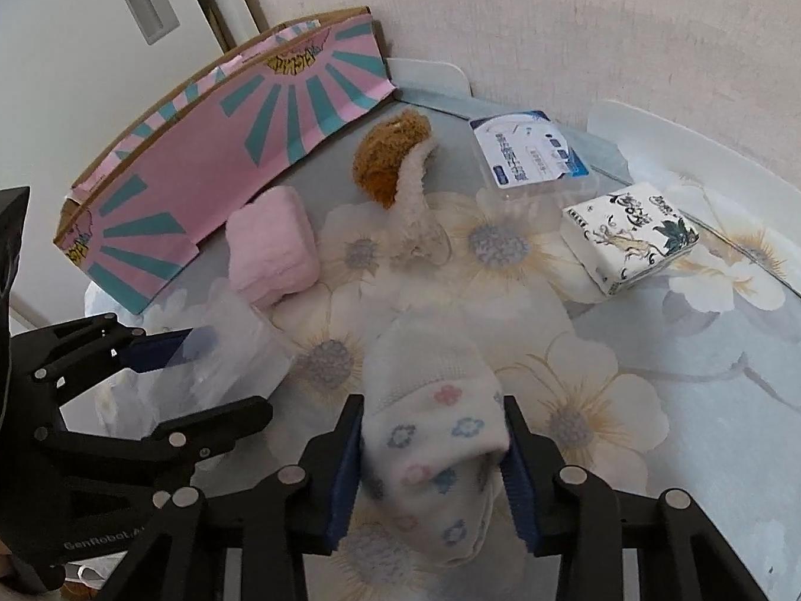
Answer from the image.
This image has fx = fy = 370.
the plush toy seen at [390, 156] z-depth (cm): 17.3
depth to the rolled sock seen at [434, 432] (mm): 87
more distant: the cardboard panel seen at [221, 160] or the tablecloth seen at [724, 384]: cardboard panel
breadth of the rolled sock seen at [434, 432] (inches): 1.5
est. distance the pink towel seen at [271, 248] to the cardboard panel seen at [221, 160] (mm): 103
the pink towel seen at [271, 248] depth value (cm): 16.6
